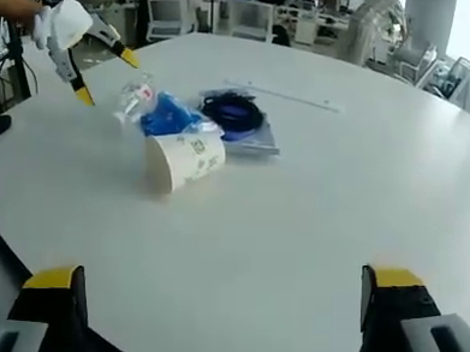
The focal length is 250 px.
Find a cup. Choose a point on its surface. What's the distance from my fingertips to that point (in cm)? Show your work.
Where the fingertips would meet: pixel (242, 264), depth ≈ 12.8 cm
Cup: pixel (184, 157), depth ≈ 28.7 cm
Ahead = object depth − fingertip depth = 28.7 − 12.8 = 15.9 cm
Right of the fingertips ≈ -5.3 cm
Down from the fingertips ≈ -5.9 cm
Straight-line distance = √(ahead² + right² + down²) = √(15.9² + (-5.3)² + (-5.9)²) = 17.8 cm
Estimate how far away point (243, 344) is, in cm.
17.0
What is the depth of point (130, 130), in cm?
41.9
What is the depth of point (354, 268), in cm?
22.7
